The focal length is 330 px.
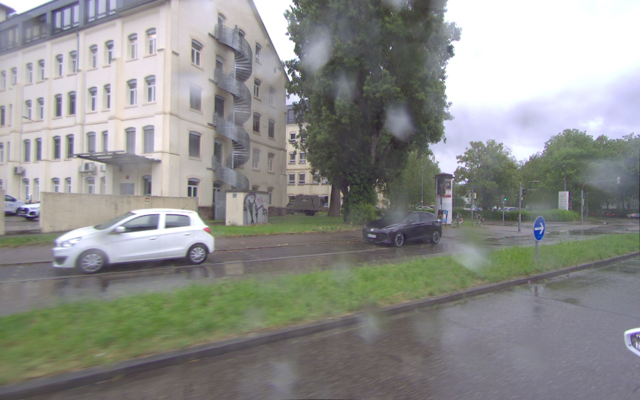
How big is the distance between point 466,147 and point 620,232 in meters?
33.7

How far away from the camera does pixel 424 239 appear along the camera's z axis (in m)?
15.9

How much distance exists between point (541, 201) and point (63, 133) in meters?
36.7

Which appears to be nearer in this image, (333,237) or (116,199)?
(333,237)

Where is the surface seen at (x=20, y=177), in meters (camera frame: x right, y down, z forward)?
(-30.02, -2.41, 32.65)

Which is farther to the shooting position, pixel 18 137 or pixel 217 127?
pixel 18 137

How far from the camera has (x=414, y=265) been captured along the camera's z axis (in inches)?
279

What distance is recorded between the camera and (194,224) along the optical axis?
9.25m

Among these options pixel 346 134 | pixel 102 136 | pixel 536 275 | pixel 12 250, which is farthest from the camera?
pixel 102 136

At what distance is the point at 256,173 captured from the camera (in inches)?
1396

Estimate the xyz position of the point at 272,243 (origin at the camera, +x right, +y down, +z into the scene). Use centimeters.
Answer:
(-193, 152, 1273)

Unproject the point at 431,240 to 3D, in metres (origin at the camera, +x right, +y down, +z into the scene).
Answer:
(5.24, 1.75, 15.80)

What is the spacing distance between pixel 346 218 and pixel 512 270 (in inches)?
676

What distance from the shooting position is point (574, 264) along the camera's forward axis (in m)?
8.55

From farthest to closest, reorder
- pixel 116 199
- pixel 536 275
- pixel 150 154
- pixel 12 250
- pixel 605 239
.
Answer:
1. pixel 150 154
2. pixel 116 199
3. pixel 605 239
4. pixel 12 250
5. pixel 536 275

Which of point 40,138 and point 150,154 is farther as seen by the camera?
point 40,138

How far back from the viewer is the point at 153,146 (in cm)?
2469

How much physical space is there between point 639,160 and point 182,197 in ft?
296

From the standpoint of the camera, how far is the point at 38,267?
305 inches

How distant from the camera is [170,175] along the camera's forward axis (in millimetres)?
24668

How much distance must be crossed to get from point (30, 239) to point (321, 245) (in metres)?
9.87

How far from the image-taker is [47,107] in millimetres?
30665

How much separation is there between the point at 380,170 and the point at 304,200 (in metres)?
31.5
